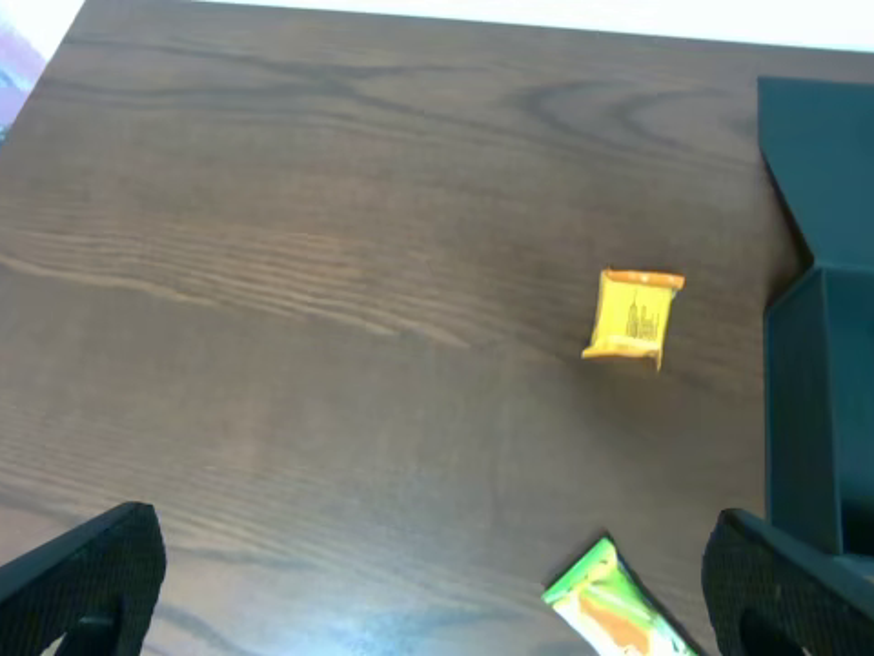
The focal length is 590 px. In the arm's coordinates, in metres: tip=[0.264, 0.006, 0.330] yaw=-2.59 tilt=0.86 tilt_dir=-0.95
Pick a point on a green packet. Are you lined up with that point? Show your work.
Green packet: at (596, 594)
Going straight down, the gripper lands at: (462, 571)
Error right in the picture ≈ 0.086 m
Error up in the picture ≈ -0.013 m
Picture right, in the arm's axes = (cos(yaw), sin(yaw)) = (cos(-2.59), sin(-2.59)) = (-0.852, -0.524)
Picture up, in the arm's axes = (-sin(yaw), cos(yaw)) = (0.524, -0.852)
Move = error right × picture right + error up × picture up = 0.086 × (-0.852, -0.524) + (-0.013) × (0.524, -0.852) = (-0.080, -0.034) m
Target = tip + move = (0.264, 0.006) + (-0.080, -0.034) = (0.184, -0.028) m
Distance to move = √((-0.080)² + (-0.034)²) = 0.087 m
Lined up (within 0.02 m)? 0.087 ≥ 0.02, so no
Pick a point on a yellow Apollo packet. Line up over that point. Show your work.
Yellow Apollo packet: at (636, 292)
Going straight down, the gripper lands at: (462, 571)
Error right in the picture ≈ 0.134 m
Error up in the picture ≈ 0.196 m
Picture right, in the arm's axes = (cos(yaw), sin(yaw)) = (cos(-2.59), sin(-2.59)) = (-0.852, -0.524)
Picture up, in the arm's axes = (-sin(yaw), cos(yaw)) = (0.524, -0.852)
Move = error right × picture right + error up × picture up = 0.134 × (-0.852, -0.524) + 0.196 × (0.524, -0.852) = (-0.011, -0.237) m
Target = tip + move = (0.264, 0.006) + (-0.011, -0.237) = (0.253, -0.231) m
Distance to move = √((-0.011)² + (-0.237)²) = 0.237 m
Already lined up (within 0.02 m)? 0.237 ≥ 0.02, so no
